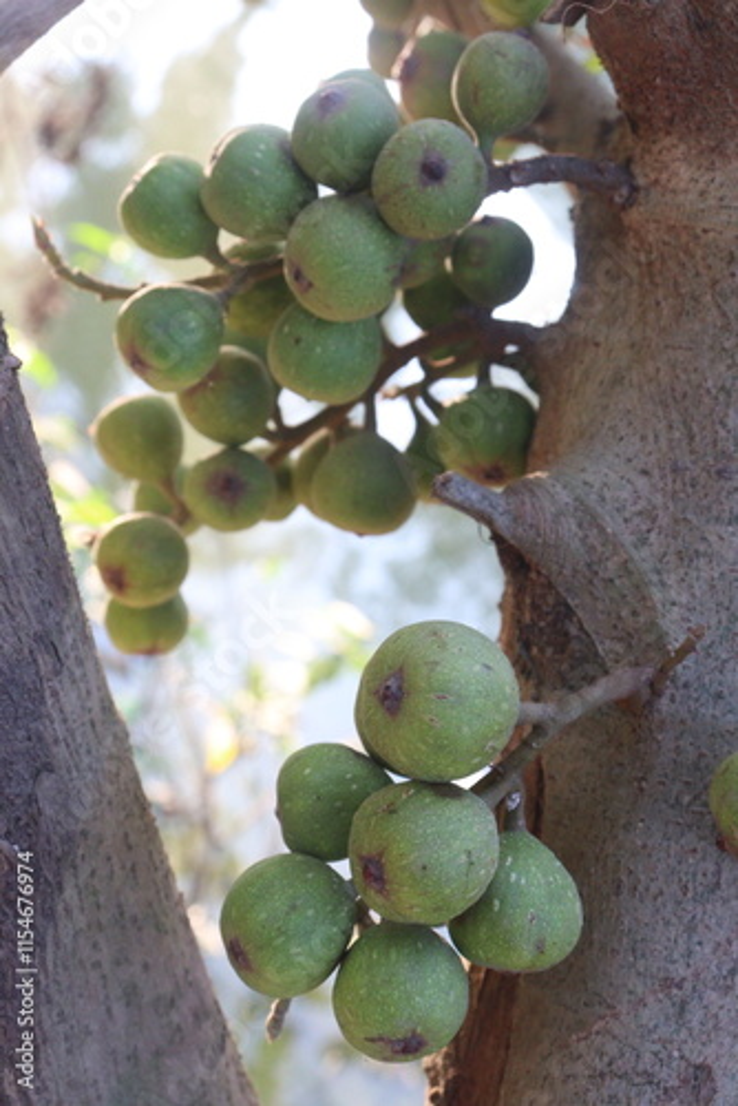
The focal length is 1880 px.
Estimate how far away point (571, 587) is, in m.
0.448
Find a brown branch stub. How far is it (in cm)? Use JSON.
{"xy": [566, 173], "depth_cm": 47.4}
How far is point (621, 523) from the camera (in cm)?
44.7
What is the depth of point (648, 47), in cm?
44.6
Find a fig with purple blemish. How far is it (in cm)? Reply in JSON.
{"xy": [436, 700], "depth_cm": 38.7}
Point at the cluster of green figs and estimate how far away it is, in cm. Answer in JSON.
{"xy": [317, 315], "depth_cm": 46.5}
